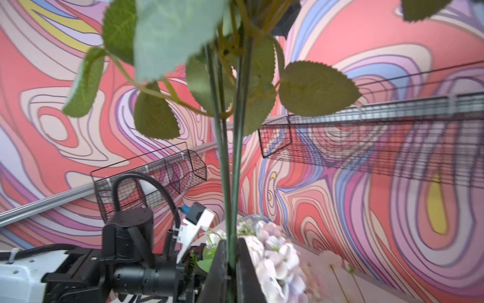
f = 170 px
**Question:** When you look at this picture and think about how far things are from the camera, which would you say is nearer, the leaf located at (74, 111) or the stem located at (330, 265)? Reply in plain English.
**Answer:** Between the leaf located at (74, 111) and the stem located at (330, 265), the one that comes first in depth is the leaf.

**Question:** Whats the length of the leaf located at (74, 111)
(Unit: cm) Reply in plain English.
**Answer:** Measured end to end, the leaf located at (74, 111) is approximately 3.2 centimeters.

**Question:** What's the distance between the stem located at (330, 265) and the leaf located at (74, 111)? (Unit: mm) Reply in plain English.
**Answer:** Going straight from the stem located at (330, 265) to the leaf located at (74, 111) covers 711 millimeters.

